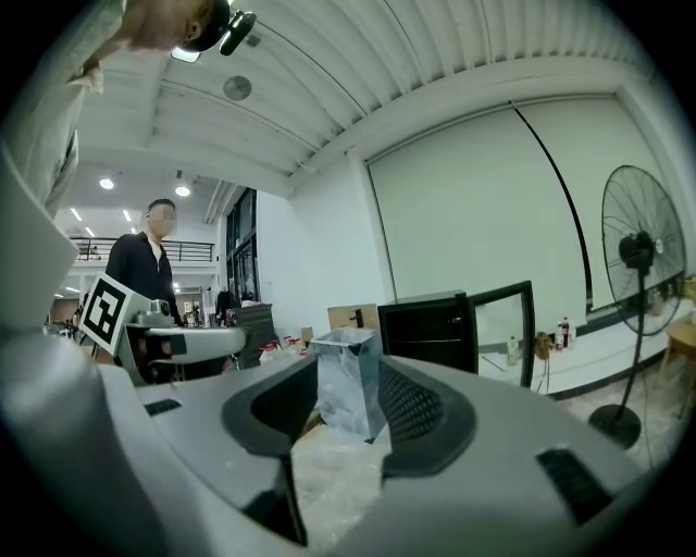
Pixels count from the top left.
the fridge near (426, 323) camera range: 0.65 m
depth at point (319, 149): 1.77 m
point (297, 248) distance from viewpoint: 2.12 m
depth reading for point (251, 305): 1.81 m
